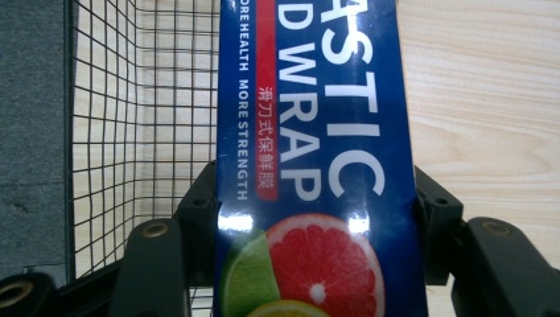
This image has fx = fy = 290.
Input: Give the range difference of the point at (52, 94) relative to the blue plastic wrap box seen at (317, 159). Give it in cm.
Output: Around 76 cm deeper.
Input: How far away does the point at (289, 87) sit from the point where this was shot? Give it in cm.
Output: The depth is 8 cm.
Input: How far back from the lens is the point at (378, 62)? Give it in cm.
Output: I'd say 8 cm.
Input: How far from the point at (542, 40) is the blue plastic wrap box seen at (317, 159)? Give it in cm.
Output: I get 27 cm.
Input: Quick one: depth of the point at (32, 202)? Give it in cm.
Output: 86 cm or so.
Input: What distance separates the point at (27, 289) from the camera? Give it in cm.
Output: Looks like 6 cm.
